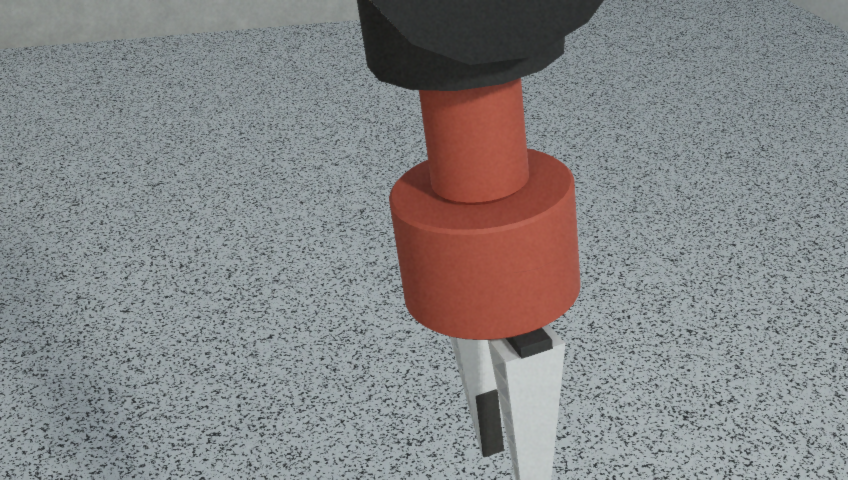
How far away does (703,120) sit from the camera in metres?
3.097

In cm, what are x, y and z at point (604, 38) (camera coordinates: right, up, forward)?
(63.2, 70.6, 374.9)

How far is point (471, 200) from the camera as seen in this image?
0.460 m

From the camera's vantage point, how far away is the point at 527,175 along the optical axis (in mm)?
471

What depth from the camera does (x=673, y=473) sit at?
70.03 inches

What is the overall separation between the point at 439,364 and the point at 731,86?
1737mm

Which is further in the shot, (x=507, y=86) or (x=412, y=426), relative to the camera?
(x=412, y=426)

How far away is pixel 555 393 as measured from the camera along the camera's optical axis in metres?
0.493

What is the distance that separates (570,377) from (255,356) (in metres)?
0.607

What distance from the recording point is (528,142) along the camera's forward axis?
9.737ft

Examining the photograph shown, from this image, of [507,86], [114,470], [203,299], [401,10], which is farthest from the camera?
[203,299]

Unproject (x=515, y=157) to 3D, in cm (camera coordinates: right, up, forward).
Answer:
(3.9, 3.5, 45.8)

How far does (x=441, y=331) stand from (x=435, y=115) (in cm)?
9.8

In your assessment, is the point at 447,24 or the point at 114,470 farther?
the point at 114,470

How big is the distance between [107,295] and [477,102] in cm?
197.7

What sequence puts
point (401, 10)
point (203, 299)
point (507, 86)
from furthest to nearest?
point (203, 299) → point (507, 86) → point (401, 10)

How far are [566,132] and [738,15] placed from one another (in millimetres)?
1325

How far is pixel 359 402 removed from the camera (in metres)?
1.951

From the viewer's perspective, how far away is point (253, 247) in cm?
245.8

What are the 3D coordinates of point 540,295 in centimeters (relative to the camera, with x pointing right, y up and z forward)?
(5.1, -2.4, 46.7)

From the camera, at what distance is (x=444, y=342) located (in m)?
2.118

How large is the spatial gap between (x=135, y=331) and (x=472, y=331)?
179.7 centimetres

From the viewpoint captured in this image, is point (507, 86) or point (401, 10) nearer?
point (401, 10)
